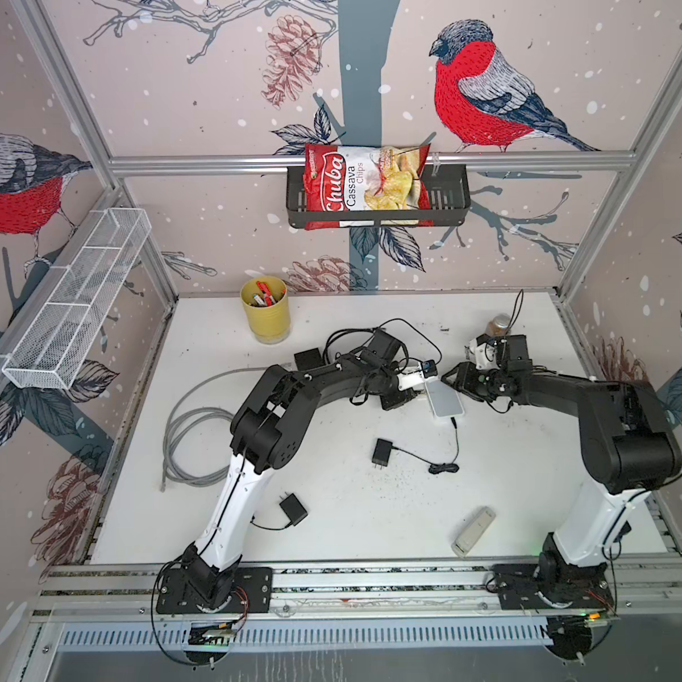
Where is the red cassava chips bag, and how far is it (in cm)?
(336, 177), 88.8 cm
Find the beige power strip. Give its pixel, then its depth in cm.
(481, 522), 79.0 cm
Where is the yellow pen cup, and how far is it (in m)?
(265, 299), 1.059 m
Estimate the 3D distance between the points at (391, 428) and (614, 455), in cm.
50.6
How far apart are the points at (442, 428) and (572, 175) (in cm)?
68.3
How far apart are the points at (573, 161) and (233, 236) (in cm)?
85.5
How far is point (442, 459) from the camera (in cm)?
90.7
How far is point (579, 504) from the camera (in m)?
0.601
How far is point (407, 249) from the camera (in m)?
1.180
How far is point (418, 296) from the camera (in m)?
1.255
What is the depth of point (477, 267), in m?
1.220
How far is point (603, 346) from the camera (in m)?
1.097
